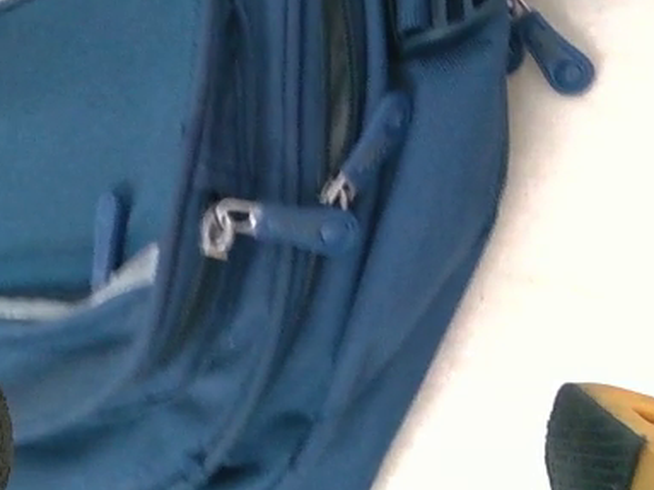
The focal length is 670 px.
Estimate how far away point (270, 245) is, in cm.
18.0
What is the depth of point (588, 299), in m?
0.211
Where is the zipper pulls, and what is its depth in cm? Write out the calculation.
Location: (320, 227)
Endpoints: (200, 229), (357, 229)
Apparent size = 357 − 200 = 157 px
Real size ≈ 4.2 cm
Depth = focal length × real size / apparent size = 670 × 4.2 / 157 = 17.9 cm
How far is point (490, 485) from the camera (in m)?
0.225
